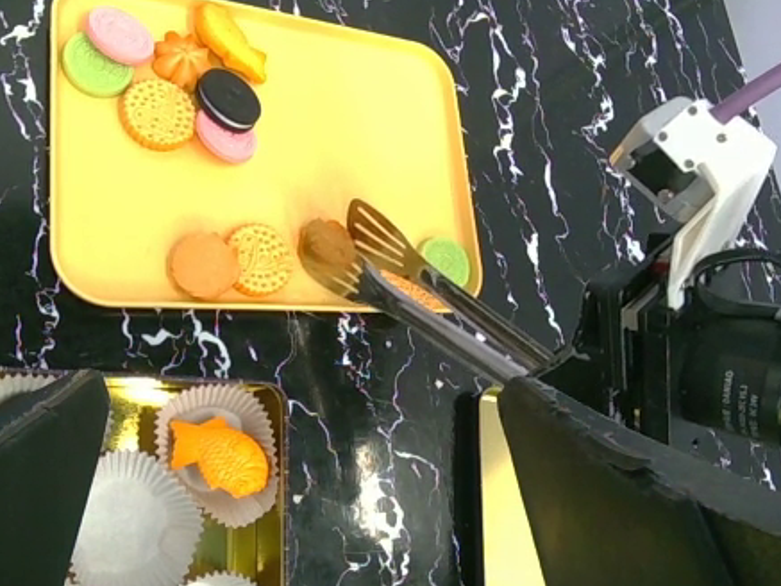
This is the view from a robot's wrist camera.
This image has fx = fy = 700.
Should a gripper that must stay clear of the orange cookie seen at x=261, y=249 avoid moving right from the green cookie seen at x=99, y=75, as seen by the camera?

yes

Which side of the green cookie seen at x=99, y=75 is the orange cookie seen at x=261, y=249 on, right or left?

right

